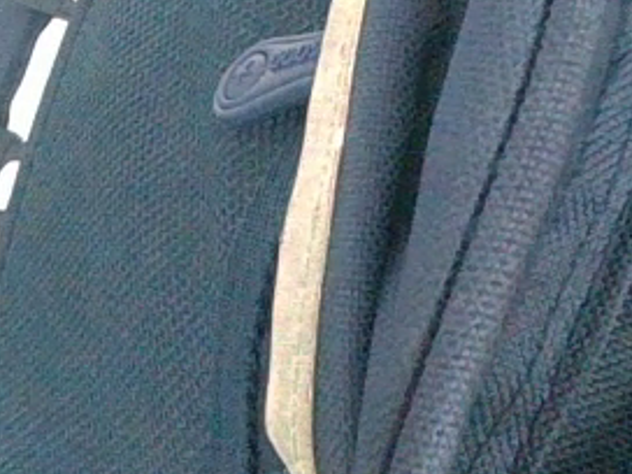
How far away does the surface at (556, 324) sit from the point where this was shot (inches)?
Depth: 3.5 in.

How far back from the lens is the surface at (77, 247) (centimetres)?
The camera is 13.7 cm from the surface at (77, 247).

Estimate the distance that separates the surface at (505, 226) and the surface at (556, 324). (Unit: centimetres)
Best guess: 2.0 cm.

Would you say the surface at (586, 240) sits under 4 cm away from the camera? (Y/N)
N

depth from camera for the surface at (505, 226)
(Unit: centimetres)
Close to 7.3 cm.

